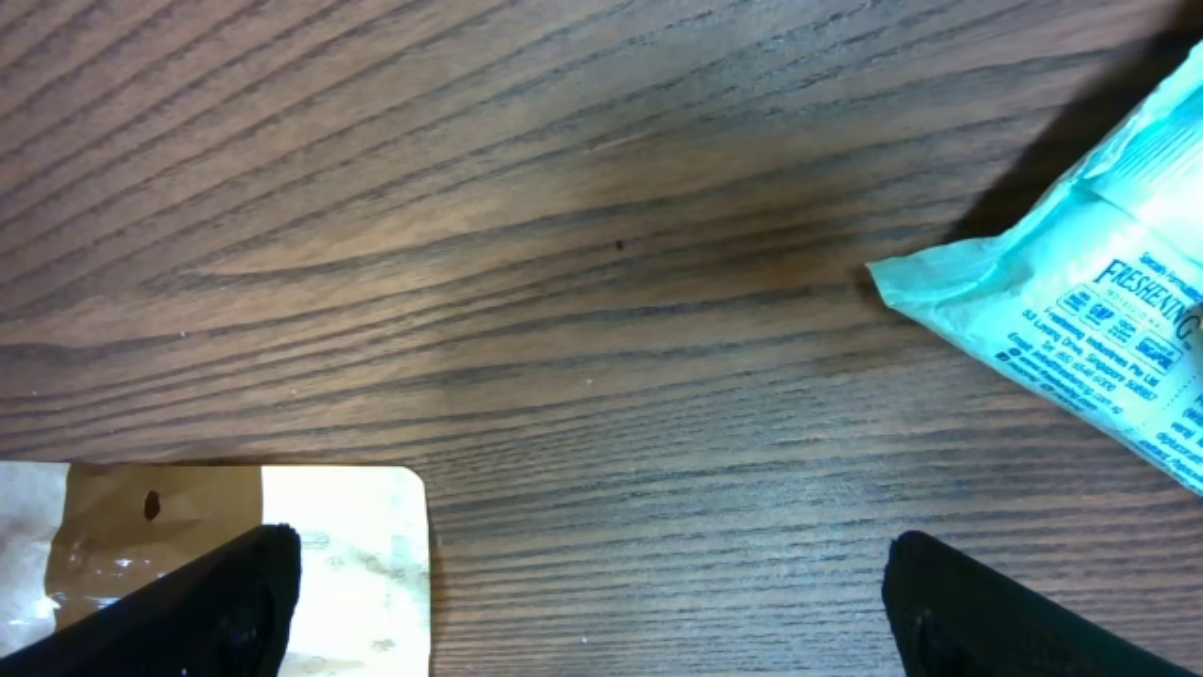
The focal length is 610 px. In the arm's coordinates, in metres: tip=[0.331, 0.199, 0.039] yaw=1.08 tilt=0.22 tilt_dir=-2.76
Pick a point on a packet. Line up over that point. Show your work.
Packet: at (1066, 298)
Where the gripper would land: (631, 430)
Offset right in the image: about 0.068 m
Offset up in the image: about 0.040 m
Image right, in the arm's axes = (cos(yaw), sin(yaw)) = (cos(1.08), sin(1.08)) = (0.471, 0.882)
Image up, in the arm's axes = (-sin(yaw), cos(yaw)) = (-0.882, 0.471)
Move = offset right * image right + offset up * image up = 0.068 * (0.471, 0.882) + 0.040 * (-0.882, 0.471) = (-0.003, 0.079) m
New position = tip + move = (0.331, 0.199) + (-0.003, 0.079) = (0.328, 0.278) m
Length of the move = sqrt((-0.003)^2 + 0.079^2) = 0.079 m
Lined up already (within 0.02 m)? 0.079 >= 0.02, so no
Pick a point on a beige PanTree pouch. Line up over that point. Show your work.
Beige PanTree pouch: at (106, 525)
Where the gripper would land: (631, 430)
Offset right in the image: about -0.156 m
Offset up in the image: about -0.045 m
Image right, in the arm's axes = (cos(yaw), sin(yaw)) = (cos(1.08), sin(1.08)) = (0.471, 0.882)
Image up, in the arm's axes = (-sin(yaw), cos(yaw)) = (-0.882, 0.471)
Move = offset right * image right + offset up * image up = -0.156 * (0.471, 0.882) + (-0.045) * (-0.882, 0.471) = (-0.034, -0.159) m
New position = tip + move = (0.331, 0.199) + (-0.034, -0.159) = (0.297, 0.040) m
Length of the move = sqrt((-0.034)^2 + (-0.159)^2) = 0.163 m
Lined up already (within 0.02 m)? 0.163 >= 0.02, so no
